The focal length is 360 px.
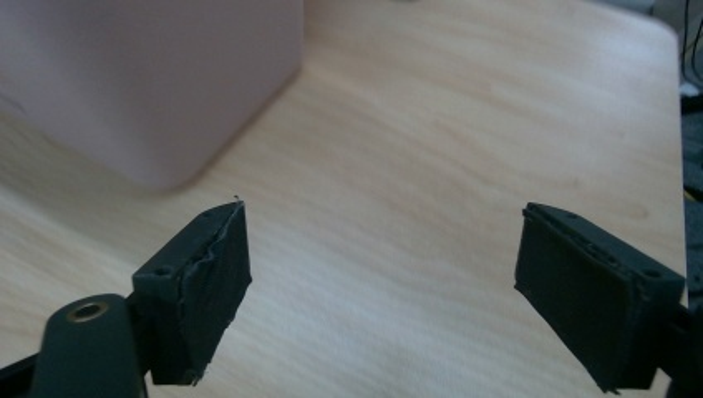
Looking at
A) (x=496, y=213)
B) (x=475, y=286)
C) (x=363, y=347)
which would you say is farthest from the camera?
(x=496, y=213)

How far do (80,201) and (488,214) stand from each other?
226 millimetres

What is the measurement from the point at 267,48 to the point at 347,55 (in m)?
0.082

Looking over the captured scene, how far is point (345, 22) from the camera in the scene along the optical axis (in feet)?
0.993

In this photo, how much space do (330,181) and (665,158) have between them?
230 millimetres

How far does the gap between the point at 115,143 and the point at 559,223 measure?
0.187m

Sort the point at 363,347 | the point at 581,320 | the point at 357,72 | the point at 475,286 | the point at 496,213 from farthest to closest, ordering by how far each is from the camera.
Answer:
1. the point at 357,72
2. the point at 496,213
3. the point at 475,286
4. the point at 363,347
5. the point at 581,320

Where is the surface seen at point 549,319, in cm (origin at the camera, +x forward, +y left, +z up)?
(8.5, -4.7, -2.9)

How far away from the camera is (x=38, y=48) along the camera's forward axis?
5.33 inches

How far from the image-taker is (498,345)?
16.9 cm

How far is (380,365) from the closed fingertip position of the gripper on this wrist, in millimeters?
83

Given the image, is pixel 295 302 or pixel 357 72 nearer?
pixel 295 302

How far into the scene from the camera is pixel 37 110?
0.189 m

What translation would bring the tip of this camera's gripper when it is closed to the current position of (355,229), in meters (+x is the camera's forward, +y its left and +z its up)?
(0.084, 0.006, -0.010)

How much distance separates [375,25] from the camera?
0.994 feet

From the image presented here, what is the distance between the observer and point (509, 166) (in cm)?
22.9

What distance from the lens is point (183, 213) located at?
194mm

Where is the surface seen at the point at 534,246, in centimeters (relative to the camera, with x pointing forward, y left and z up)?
(9.0, -4.6, -1.2)

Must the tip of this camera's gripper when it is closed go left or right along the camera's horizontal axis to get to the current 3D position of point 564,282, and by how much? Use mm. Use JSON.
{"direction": "right", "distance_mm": 39}

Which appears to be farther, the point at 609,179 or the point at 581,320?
the point at 609,179

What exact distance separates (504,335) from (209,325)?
0.146 metres

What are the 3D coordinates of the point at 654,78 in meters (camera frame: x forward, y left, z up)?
(0.291, -0.246, 0.097)

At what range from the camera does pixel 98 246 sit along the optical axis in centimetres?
18.0

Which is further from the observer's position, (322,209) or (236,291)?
(322,209)

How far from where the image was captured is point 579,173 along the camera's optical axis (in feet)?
0.758

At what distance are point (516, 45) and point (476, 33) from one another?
3.4 centimetres

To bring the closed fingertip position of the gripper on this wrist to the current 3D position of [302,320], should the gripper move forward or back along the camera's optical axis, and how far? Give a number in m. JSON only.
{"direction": "forward", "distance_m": 0.056}
